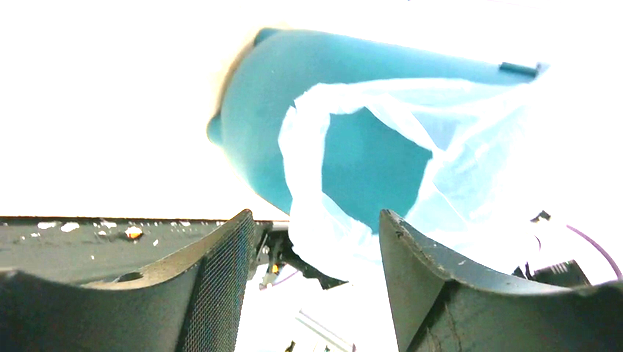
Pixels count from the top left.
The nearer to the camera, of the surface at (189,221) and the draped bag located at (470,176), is the draped bag located at (470,176).
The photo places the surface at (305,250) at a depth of 23.7 cm.
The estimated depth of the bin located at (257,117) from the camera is 29.0 cm.
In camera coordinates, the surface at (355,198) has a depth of 24.5 cm.
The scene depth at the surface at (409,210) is 22.3 cm.
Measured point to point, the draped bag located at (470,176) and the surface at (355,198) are 8.4 cm apart.
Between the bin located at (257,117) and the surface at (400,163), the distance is 13.8 cm.
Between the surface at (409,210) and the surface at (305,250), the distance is 8.1 cm.
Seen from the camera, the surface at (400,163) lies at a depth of 22.5 cm.
